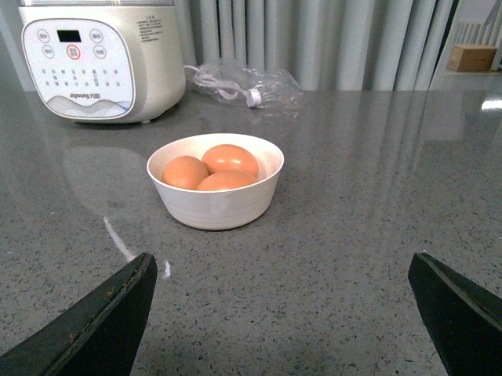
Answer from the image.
tool tip to the bowl located at (225, 209) along axis: 122 mm
end effector lateral offset to the top egg located at (225, 157): left: 33 mm
the bowl located at (225, 209) horizontal offset from tool tip: left: 28 mm
depth of the top egg located at (225, 157): 293 mm
